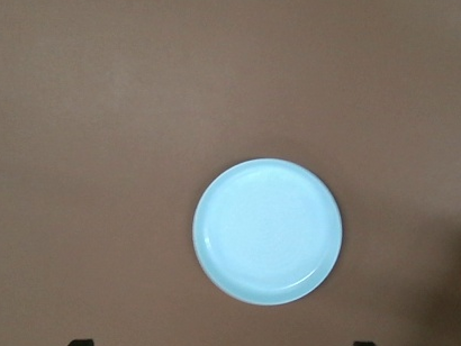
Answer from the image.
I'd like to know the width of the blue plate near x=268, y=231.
Looks like 19.0cm.
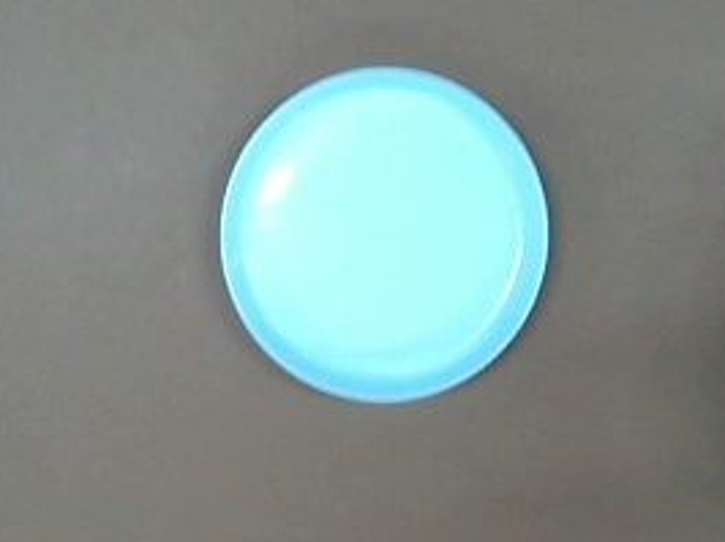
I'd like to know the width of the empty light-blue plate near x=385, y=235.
Looks like 18.7cm.
